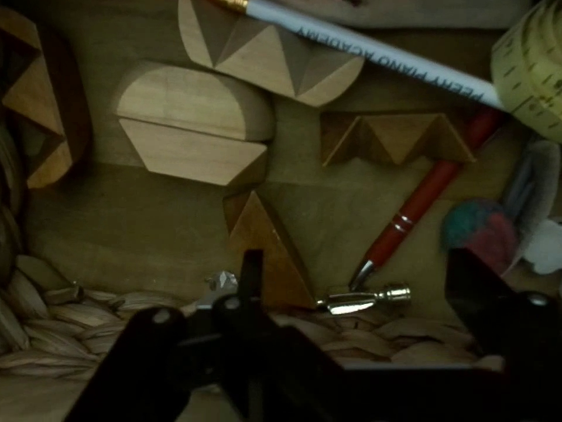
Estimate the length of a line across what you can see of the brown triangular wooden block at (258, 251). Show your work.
Actual size: about 6.0 cm
Endpoints: (229, 197), (288, 306)
Apparent size = sqrt((288 - 229)^2 + (306 - 197)^2) = 124 px
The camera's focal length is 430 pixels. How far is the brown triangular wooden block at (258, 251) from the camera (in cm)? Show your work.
Depth = focal length * actual size / apparent size = 430 * 6.0 / 124 = 20.8 cm
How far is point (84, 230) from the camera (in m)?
0.22
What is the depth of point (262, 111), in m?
0.18
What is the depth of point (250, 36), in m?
0.17
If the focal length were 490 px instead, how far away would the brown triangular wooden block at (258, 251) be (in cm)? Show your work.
Depth = focal length * actual size / apparent size = 490 * 6.0 / 124 = 23.7 cm
